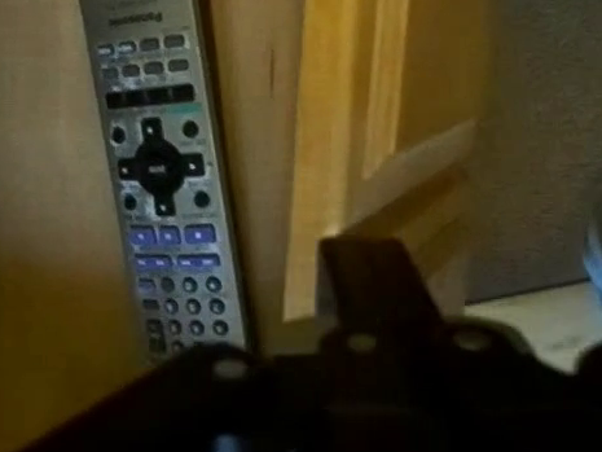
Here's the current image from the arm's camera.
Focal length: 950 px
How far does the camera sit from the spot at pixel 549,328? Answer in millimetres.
538 millimetres

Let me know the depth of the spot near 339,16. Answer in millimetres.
235 millimetres

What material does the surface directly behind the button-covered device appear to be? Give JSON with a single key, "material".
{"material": "wood"}

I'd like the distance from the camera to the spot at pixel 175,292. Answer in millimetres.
398 millimetres

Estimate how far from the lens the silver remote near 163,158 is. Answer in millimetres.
377 millimetres

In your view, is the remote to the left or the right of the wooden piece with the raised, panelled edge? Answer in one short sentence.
The remote is to the left of the panelled wooden piece.

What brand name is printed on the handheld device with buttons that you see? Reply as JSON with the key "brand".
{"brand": "Panasonic"}

